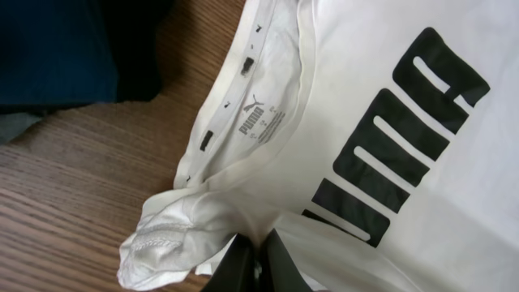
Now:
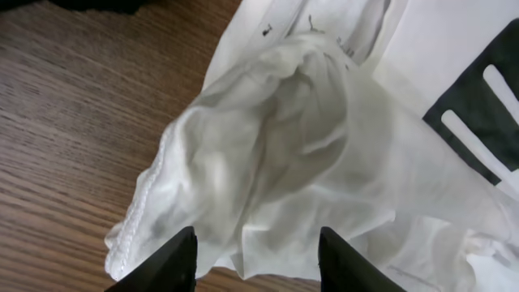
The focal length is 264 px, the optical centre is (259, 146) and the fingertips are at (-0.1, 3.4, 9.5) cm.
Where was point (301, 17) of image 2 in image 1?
[248, 96]
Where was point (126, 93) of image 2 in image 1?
[139, 147]
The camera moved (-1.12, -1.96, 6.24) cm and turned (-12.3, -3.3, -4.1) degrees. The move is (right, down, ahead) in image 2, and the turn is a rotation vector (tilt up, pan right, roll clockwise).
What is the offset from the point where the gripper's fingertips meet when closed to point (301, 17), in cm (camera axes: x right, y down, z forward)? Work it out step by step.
Same point in image 1: (248, 96)
Lens distortion: small
With the camera's turn undone = (248, 96) rotated by (12.3, 3.3, 4.1) degrees = (269, 34)
Parallax in x = 269 - 301 = -32 px
Pixels from centre = 269 - 259 = 10 px
Depth = (focal length · move right - pixels from centre · move ahead) / parallax = (264 · (-1.12) - 10 · 6.24) / (-32) = (-295.68 - 62.4) / (-32) = -358.08 / (-32) = 11.2 cm
Right of the camera = (x - centre x) · depth / focal length = (301 - 259) · 11.2 / 264 = 1.8 cm
Down from the camera = (y - centre y) · depth / focal length = (17 - 146) · 11.2 / 264 = -5.5 cm
From the fingertips = (right, down, depth) - fingertips = (1.8, -5.5, 11.2) - (-0.1, 3.4, 9.5) = (1.9, -8.9, 1.7) cm
Between the fingers? no
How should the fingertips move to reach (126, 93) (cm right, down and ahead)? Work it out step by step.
Same point in image 1: (139, 147)
Lens distortion: small
With the camera's turn undone = (139, 147) rotated by (12.3, 3.3, 4.1) degrees = (156, 82)
Parallax in x = 156 - 126 = 30 px
Pixels from centre = 156 - 259 = -103 px
Depth = (focal length · move right - pixels from centre · move ahead) / parallax = (264 · (-1.12) - (-103) · 6.24) / 30 = (-295.68 - (-642.72)) / 30 = 347.04 / 30 = 11.6 cm
Right of the camera = (x - centre x) · depth / focal length = (126 - 259) · 11.6 / 264 = -5.8 cm
Down from the camera = (y - centre y) · depth / focal length = (93 - 146) · 11.6 / 264 = -2.3 cm
From the fingertips = (right, down, depth) - fingertips = (-5.8, -2.3, 11.6) - (-0.1, 3.4, 9.5) = (-5.7, -5.7, 2.1) cm
Between the fingers? no
